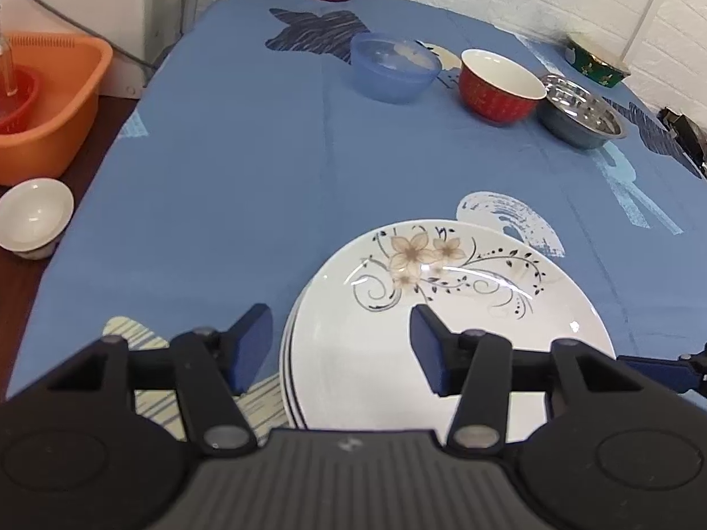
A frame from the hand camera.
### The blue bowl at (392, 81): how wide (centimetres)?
8.6 centimetres

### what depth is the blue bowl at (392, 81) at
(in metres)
I'd say 0.409 metres.

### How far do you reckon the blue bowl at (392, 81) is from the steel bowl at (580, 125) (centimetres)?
Around 22.4 centimetres, point to point.

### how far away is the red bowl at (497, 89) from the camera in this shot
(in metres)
Depth: 0.409 metres.

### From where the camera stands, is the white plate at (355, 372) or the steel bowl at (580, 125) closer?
The white plate is nearer.

